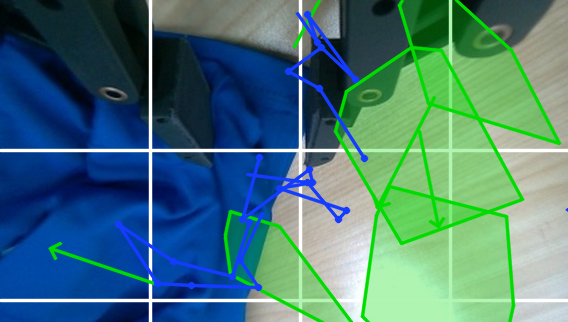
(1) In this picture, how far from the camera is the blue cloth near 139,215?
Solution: 9.7 centimetres.
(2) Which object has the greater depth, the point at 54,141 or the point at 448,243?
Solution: The point at 448,243.
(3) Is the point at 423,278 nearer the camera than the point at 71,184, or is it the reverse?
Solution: The point at 71,184.
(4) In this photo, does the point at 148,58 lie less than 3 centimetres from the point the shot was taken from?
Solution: No.
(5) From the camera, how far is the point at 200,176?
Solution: 10.1 centimetres.
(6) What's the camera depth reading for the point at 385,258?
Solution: 15.8 centimetres.
